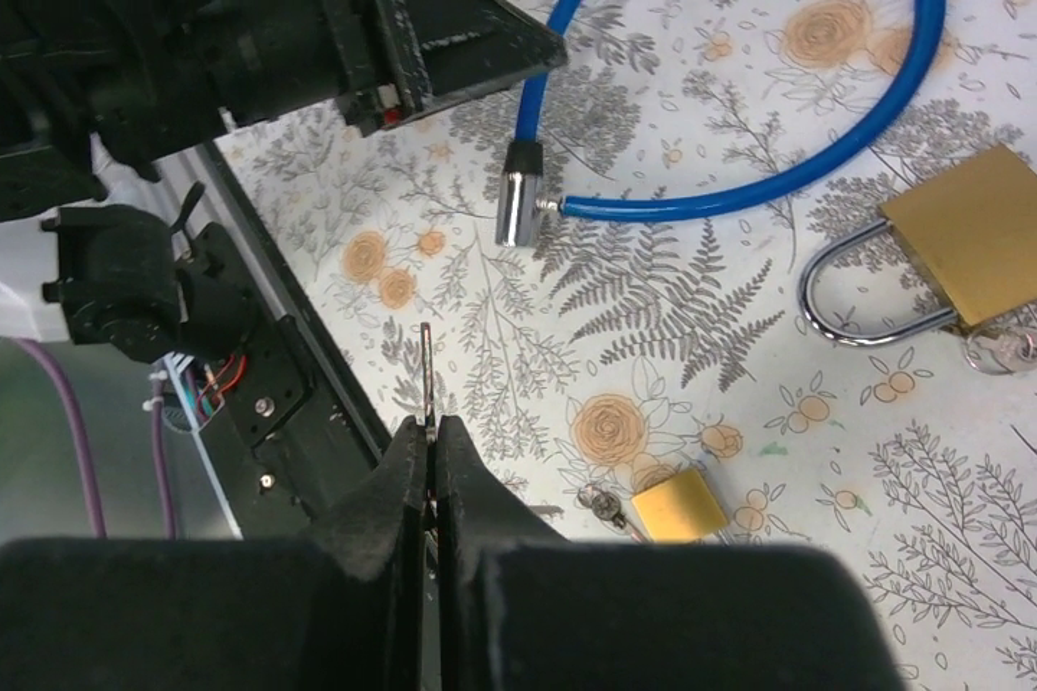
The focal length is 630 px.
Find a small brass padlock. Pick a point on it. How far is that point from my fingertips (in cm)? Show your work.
Where the fingertips would meet: pixel (433, 429), depth ≈ 14.9 cm
Small brass padlock: pixel (962, 222), depth ≈ 26.6 cm
Ahead = object depth - fingertip depth = 26.6 - 14.9 = 11.7 cm
Right of the fingertips ≈ 22.8 cm
Down from the fingertips ≈ -7.5 cm
Total distance = √(ahead² + right² + down²) = √(11.7² + 22.8² + (-7.5)²) = 26.7 cm
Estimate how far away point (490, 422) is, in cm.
37.7
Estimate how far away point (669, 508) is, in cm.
30.7
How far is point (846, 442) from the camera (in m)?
0.285
